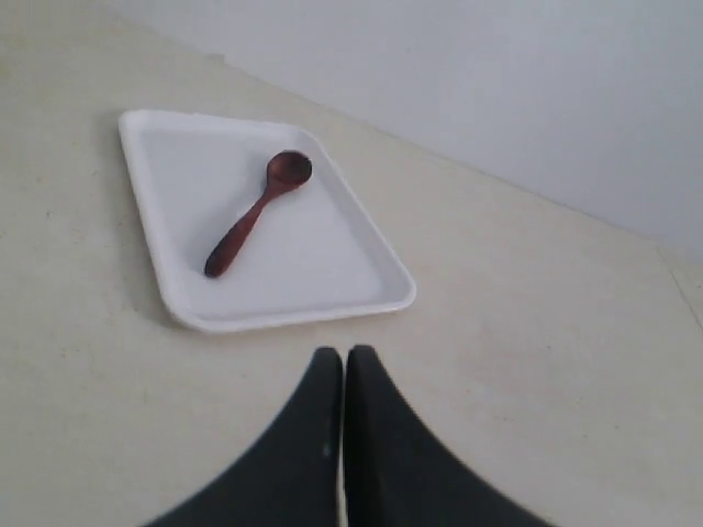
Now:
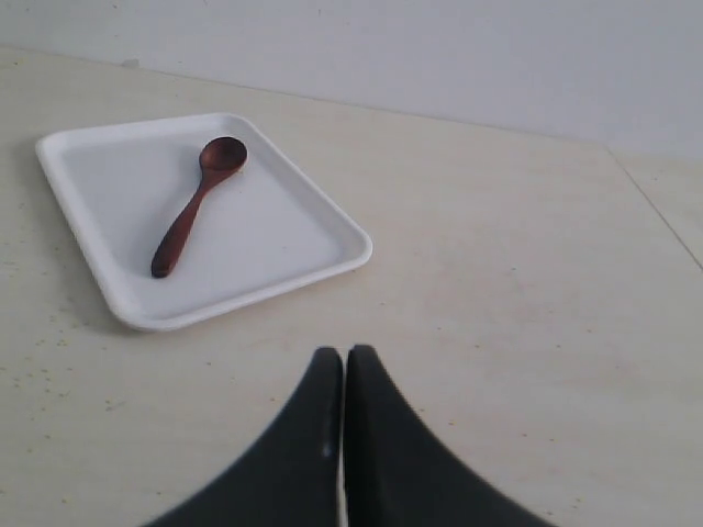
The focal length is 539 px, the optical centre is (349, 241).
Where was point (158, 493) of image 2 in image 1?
[177, 497]
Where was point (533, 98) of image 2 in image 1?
[596, 180]
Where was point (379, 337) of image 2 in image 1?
[409, 388]
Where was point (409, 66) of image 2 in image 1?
[482, 121]
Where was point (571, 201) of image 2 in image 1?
[615, 292]
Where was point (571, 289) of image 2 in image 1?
[603, 383]
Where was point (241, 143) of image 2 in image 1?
[308, 160]
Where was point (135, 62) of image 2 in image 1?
[222, 57]
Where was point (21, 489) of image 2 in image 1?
[48, 461]
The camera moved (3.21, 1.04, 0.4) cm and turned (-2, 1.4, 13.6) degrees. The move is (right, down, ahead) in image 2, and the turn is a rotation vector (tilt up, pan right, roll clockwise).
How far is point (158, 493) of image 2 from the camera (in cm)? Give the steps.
Same point in image 1: (177, 497)
Lens distortion: small
With the camera's turn undone = (177, 497) rotated by (2, -1.4, -13.6) degrees = (228, 510)
Shift in x = 228 − 158 = 70 px
Pixels from centre = 228 − 349 = -121 px
Depth = (focal length × move right − pixels from centre × move ahead) / shift = (539 × 3.21 − (-121) × 0.4) / 70 = (1730.19 − (-48.4)) / 70 = 1778.59 / 70 = 25.4 cm
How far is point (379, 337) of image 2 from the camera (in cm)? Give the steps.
Same point in image 1: (409, 388)
Lens distortion: small
With the camera's turn undone = (409, 388) rotated by (2, -1.4, -13.6) degrees = (426, 351)
Shift in x = 426 − 379 = 47 px
Pixels from centre = 426 − 349 = 77 px
Depth = (focal length × move right − pixels from centre × move ahead) / shift = (539 × 3.21 − 77 × 0.4) / 47 = (1730.19 − 30.8) / 47 = 1699.39 / 47 = 36.2 cm
